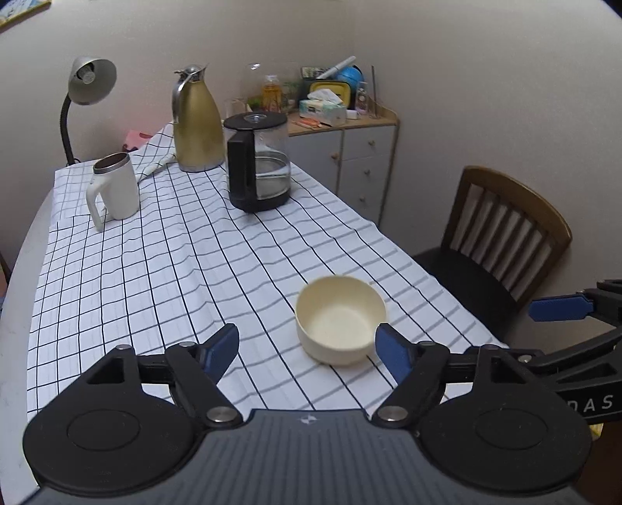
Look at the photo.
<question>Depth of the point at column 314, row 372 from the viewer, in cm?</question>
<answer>Estimated at 33.6 centimetres.</answer>
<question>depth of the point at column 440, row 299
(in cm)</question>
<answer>Somewhere near 42.7 centimetres.</answer>
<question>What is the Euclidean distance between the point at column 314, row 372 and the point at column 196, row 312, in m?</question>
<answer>That's roughly 0.189 metres.</answer>
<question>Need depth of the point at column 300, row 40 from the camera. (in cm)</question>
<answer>Around 97.6 centimetres.</answer>
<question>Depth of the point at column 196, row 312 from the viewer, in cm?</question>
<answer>Depth: 39.4 centimetres.</answer>
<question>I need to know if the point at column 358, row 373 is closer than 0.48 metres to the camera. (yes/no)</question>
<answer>Yes</answer>
